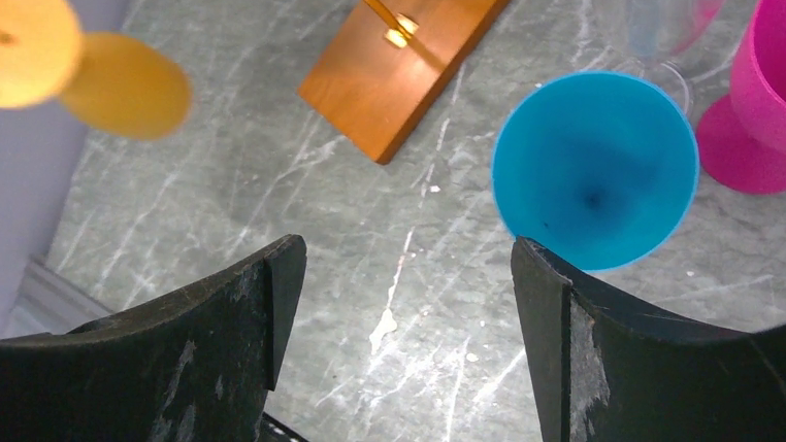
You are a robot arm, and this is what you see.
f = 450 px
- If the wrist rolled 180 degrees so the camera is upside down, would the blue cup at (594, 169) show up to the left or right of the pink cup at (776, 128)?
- Right
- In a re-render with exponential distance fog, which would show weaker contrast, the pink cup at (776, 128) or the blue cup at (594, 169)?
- The blue cup
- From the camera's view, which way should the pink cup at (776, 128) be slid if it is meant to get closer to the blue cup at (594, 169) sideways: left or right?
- Left
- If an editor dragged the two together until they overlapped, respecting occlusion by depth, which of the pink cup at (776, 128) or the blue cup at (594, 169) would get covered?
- The blue cup
